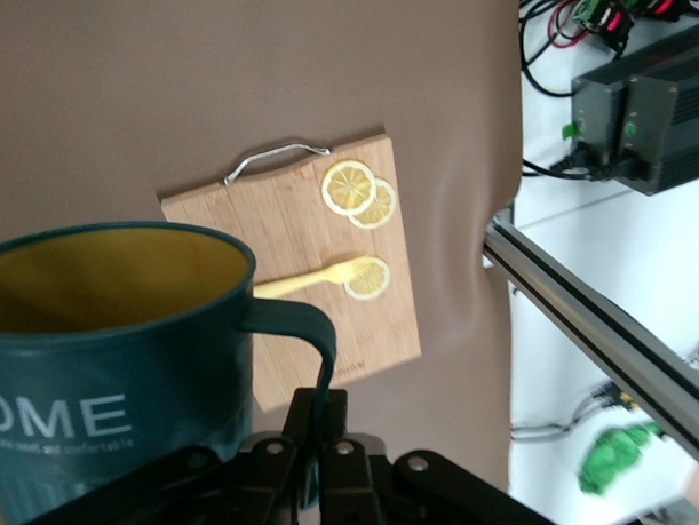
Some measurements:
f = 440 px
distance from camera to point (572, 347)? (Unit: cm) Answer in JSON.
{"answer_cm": 79.3}
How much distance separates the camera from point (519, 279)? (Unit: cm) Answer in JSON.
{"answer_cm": 51.0}
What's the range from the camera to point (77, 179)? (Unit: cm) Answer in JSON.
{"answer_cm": 40.5}
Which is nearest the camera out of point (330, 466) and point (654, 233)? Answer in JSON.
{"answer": "point (330, 466)"}
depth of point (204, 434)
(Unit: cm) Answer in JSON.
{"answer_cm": 11.5}
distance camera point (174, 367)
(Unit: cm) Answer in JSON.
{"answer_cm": 10.1}
